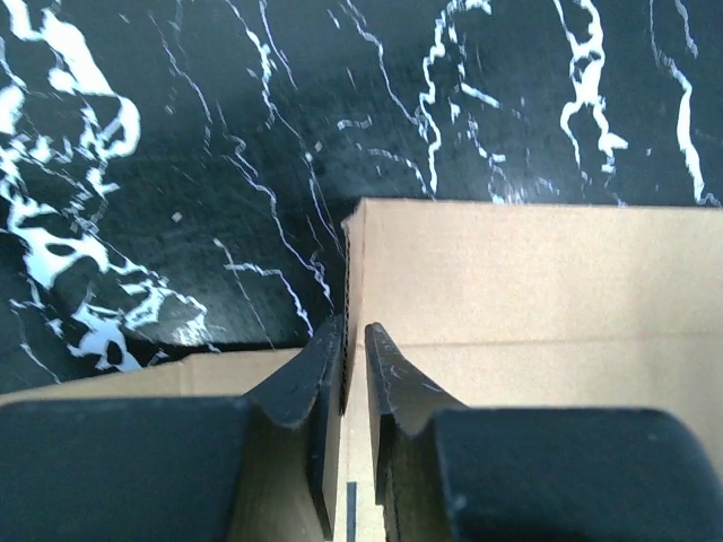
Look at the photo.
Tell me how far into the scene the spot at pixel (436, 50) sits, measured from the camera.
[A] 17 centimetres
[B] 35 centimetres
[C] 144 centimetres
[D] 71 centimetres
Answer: A
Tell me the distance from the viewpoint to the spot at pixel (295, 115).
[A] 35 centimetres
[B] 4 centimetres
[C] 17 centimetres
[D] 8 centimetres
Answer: C
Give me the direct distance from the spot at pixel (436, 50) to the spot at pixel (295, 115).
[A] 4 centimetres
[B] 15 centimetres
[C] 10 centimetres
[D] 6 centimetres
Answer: D
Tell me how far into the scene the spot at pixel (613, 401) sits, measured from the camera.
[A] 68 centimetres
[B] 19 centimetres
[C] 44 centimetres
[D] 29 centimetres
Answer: B
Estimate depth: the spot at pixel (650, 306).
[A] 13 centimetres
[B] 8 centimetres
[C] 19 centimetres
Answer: C
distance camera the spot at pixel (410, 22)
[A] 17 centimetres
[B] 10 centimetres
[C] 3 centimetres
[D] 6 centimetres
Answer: A
